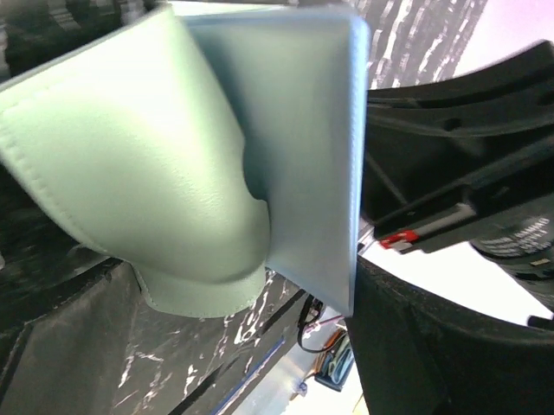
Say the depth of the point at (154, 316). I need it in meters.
roughly 0.200 m
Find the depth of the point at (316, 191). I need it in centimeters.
roughly 10.7 cm
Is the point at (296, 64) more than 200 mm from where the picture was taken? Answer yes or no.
no
